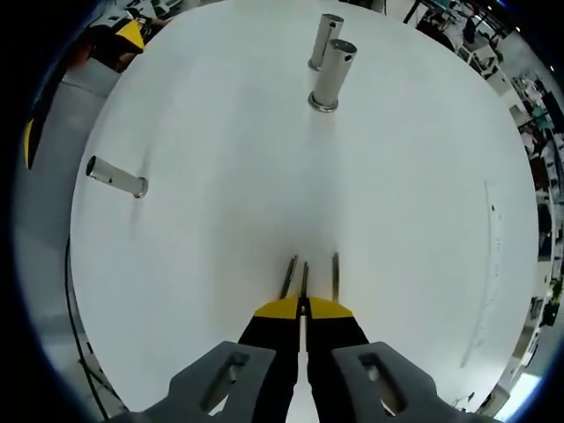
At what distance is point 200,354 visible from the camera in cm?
10.7

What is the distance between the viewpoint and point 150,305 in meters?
0.108

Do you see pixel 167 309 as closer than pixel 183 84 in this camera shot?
Yes

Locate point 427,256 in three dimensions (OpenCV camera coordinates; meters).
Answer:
(0.118, 0.036, 0.132)

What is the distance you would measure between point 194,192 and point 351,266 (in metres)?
0.127

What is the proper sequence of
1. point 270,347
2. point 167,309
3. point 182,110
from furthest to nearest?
point 182,110, point 167,309, point 270,347

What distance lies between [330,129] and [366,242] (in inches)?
3.67

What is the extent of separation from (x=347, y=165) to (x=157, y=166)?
15.7cm

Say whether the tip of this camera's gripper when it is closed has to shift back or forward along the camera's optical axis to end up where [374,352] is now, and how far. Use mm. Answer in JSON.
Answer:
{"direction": "back", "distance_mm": 75}

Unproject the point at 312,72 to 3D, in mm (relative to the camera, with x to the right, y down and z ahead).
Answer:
(18, -142, 146)

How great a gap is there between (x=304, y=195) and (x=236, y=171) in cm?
5.2

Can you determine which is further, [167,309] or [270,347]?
[167,309]

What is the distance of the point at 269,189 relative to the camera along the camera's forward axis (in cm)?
12.8

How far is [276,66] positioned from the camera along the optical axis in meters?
0.144

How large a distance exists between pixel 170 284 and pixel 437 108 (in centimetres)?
34.3

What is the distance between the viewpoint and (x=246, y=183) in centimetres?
12.7

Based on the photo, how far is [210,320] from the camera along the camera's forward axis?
113mm

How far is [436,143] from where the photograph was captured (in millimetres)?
149

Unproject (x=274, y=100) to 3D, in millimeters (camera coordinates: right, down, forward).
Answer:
(-17, -98, 138)

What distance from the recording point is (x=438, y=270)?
5.18 inches

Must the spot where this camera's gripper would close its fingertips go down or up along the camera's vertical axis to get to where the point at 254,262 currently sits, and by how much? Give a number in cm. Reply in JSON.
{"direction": "up", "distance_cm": 3.0}

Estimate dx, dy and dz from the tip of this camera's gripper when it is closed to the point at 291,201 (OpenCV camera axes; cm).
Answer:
(-0.6, -7.1, 0.3)

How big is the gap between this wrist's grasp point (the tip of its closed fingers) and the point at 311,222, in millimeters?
57

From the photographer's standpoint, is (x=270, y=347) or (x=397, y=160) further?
(x=397, y=160)

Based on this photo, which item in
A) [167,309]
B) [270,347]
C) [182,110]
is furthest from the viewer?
[182,110]

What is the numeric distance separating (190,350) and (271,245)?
0.118 metres

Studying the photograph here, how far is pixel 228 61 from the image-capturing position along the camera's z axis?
0.467 feet
